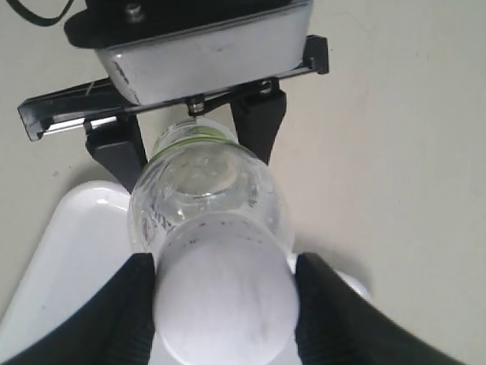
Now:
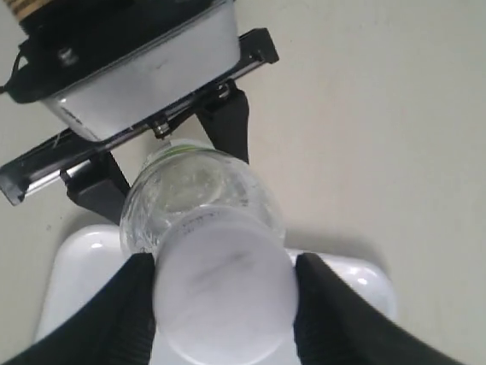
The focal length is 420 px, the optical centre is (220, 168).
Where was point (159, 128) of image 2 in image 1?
[194, 106]
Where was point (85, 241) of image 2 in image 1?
[91, 195]
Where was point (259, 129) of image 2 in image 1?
hidden
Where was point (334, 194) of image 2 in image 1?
[339, 207]
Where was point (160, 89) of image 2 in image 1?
[218, 72]
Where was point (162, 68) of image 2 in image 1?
[226, 53]
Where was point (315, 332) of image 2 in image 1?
on the gripper
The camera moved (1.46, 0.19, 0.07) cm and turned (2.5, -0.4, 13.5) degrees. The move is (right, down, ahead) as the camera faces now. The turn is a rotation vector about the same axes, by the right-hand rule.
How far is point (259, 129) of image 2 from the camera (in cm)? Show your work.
In image 1: hidden, so can't triangulate
Depth ≈ 36.4 cm
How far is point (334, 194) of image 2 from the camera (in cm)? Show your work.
In image 1: (339, 207)
Lens distortion: small
Corrected for the turn = (339, 207) rotated by (-2.5, 0.4, -13.5) degrees = (351, 196)
Parallax in x = 351 − 334 = 17 px
Pixels from centre = 351 − 220 = 131 px
Depth = (focal length × move right − pixels from centre × move ahead) / parallax = (420 × 1.46 − 131 × 0.07) / 17 = (613.2 − 9.17) / 17 = 604.03 / 17 = 35.5 cm
